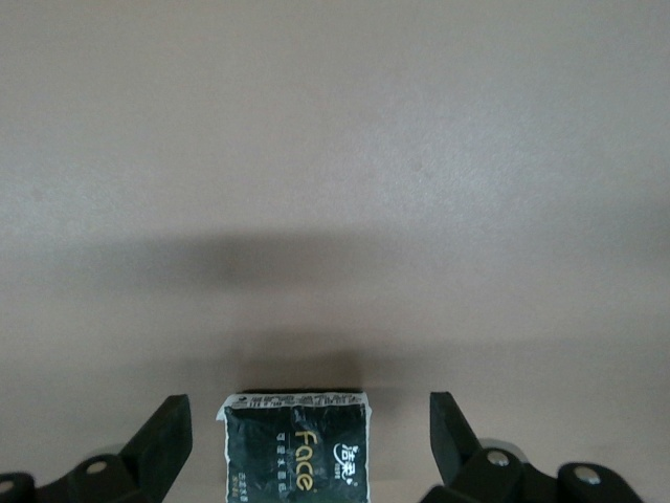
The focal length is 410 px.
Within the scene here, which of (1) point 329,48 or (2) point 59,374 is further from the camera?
(2) point 59,374

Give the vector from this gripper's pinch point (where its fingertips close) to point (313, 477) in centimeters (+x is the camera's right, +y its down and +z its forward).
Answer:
(-0.1, 4.6, 2.7)

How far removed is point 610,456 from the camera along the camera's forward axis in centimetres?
21.3

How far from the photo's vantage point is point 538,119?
0.20 meters

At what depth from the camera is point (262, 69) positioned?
0.653ft

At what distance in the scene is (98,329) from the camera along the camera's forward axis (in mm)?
216

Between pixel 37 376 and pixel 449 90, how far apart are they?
265mm

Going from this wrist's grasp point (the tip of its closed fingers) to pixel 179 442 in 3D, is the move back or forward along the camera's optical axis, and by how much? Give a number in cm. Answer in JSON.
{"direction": "back", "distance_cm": 2.7}

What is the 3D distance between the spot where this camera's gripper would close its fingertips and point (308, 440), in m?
0.04

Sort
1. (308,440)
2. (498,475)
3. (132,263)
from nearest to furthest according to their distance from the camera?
1. (498,475)
2. (308,440)
3. (132,263)

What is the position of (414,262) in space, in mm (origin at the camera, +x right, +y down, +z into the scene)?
(39, 5, 207)

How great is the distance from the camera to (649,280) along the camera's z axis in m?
0.20

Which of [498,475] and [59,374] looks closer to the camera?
[498,475]

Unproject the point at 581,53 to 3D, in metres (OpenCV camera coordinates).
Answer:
(0.117, -0.095, 0.192)

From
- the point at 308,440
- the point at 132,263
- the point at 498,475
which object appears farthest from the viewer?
the point at 132,263

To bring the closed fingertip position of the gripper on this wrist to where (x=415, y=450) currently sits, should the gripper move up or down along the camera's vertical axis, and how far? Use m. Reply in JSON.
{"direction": "down", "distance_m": 0.046}

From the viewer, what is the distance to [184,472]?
0.22 metres

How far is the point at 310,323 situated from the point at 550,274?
12.5 cm

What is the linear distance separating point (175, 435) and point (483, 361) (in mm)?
151

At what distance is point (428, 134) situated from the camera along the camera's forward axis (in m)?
0.20

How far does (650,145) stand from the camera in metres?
0.20

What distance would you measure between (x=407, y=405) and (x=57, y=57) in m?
0.25

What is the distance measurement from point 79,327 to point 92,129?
0.10 meters

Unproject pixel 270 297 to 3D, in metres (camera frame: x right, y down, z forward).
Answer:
(-0.035, 0.023, 0.211)

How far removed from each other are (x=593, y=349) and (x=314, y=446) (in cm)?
15.0

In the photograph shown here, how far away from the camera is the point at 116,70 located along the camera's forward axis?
0.20 m
